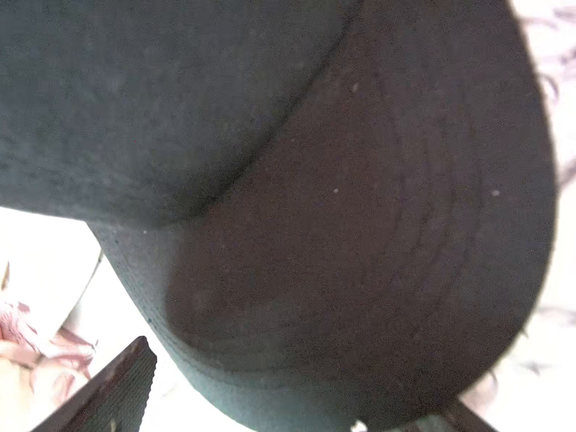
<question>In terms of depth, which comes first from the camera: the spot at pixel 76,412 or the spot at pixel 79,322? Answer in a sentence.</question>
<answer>In this photo, of the spot at pixel 76,412 and the spot at pixel 79,322, the one closer to the camera is the spot at pixel 76,412.</answer>
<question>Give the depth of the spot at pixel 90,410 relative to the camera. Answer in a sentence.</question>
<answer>From the lens, the spot at pixel 90,410 is about 5.8 cm away.</answer>
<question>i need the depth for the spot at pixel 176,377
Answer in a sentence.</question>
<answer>The range from the camera to the spot at pixel 176,377 is 15.1 cm.</answer>
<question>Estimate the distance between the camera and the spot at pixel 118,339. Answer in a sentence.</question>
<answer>The distance between the lens and the spot at pixel 118,339 is 17.8 cm.</answer>
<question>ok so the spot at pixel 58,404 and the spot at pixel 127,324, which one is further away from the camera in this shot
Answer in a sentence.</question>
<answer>From the camera's viewpoint, the farther of the spot at pixel 58,404 and the spot at pixel 127,324 is the spot at pixel 58,404.</answer>
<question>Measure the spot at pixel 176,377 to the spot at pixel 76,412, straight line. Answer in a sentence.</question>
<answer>The direct distance between the spot at pixel 176,377 and the spot at pixel 76,412 works out to 11.0 cm.</answer>
